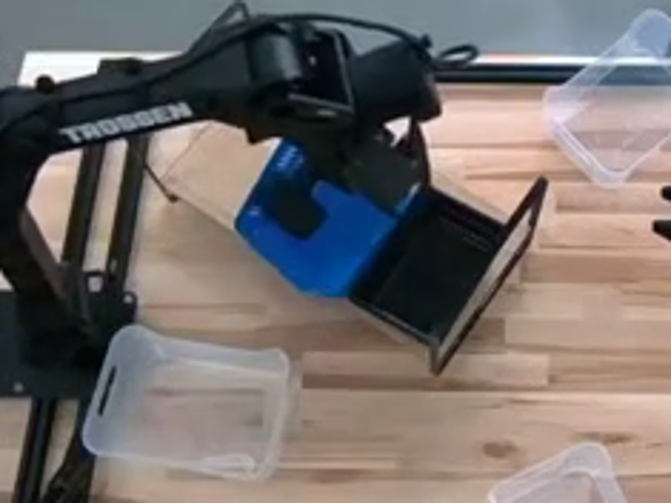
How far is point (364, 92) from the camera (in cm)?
70.7
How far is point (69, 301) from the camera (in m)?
0.906
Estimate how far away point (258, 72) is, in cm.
64.4
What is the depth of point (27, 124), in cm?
64.2
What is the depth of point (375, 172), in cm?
78.6
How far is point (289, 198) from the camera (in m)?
0.817
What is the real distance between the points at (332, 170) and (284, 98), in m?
0.143
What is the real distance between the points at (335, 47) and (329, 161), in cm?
10.5
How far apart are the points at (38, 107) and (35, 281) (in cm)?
24.4
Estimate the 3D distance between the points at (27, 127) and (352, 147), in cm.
25.6
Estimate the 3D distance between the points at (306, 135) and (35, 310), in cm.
36.7
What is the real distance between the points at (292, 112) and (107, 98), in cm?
13.1
